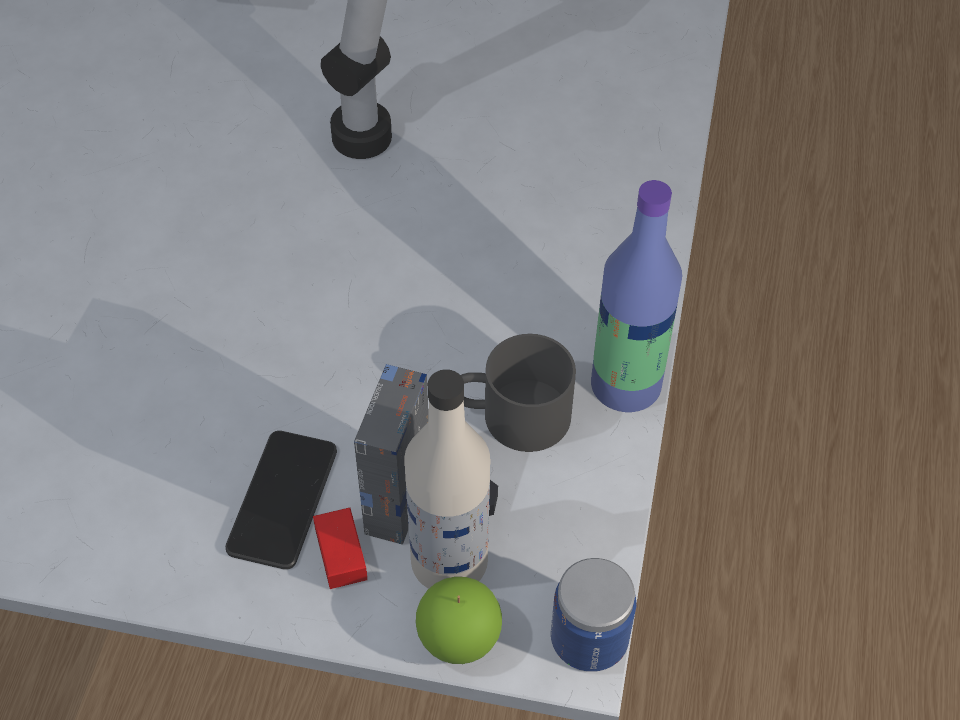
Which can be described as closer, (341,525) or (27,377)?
(341,525)

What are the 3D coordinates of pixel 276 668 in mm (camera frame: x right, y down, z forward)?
(-317, 480, 2312)

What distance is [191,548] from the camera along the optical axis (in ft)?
4.817

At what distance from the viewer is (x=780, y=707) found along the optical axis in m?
2.281

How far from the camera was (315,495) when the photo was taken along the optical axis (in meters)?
1.495

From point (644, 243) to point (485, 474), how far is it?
0.879 feet

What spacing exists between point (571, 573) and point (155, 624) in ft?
1.327

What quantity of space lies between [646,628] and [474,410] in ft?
2.999

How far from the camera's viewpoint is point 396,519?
143.4 cm

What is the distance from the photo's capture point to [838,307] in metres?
2.739

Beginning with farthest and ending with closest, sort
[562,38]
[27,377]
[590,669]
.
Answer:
[562,38], [27,377], [590,669]

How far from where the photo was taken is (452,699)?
7.494 ft

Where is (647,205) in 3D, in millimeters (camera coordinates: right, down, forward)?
(151, -140, 1341)

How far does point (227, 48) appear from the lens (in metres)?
1.890

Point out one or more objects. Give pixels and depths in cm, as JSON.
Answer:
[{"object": "block", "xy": [340, 548], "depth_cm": 143.7}, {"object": "bottle", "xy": [637, 308], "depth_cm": 142.4}]

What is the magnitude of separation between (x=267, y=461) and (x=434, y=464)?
0.301 m

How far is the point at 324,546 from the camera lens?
1.439m

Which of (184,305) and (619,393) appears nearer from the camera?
(619,393)
